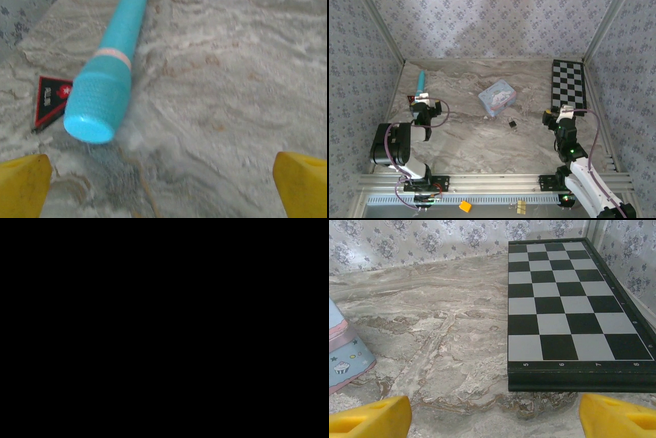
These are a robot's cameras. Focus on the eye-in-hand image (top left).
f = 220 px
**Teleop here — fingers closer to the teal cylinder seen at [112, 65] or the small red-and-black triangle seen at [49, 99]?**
teal cylinder

